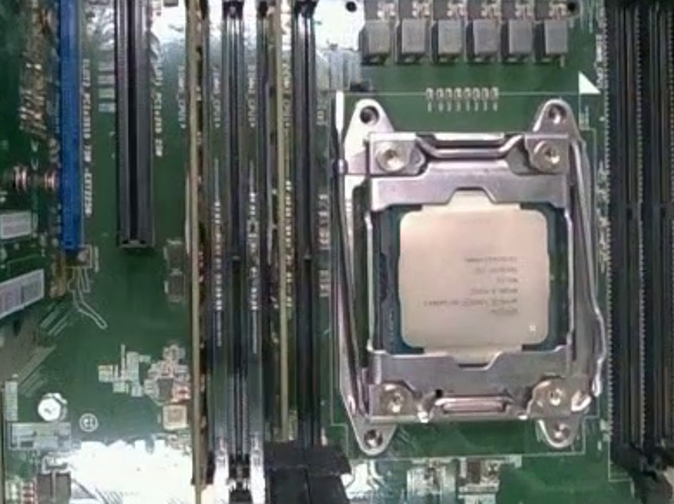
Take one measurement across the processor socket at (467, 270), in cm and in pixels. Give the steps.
True size ~ 7.5 cm
Edge pixels: (339, 274), (597, 267)
Size in the image = sqrt((597 - 339)**2 + (274 - 267)**2) = 258 px
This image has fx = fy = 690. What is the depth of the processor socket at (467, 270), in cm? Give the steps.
Distance from the camera = focal length * true size / size in the image = 690 * 7.5 / 258 = 20.1 cm
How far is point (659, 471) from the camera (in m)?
0.192
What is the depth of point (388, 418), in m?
0.198
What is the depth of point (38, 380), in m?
0.198
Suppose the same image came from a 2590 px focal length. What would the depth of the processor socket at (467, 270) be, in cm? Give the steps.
Distance from the camera = focal length * true size / size in the image = 2590 * 7.5 / 258 = 75.3 cm
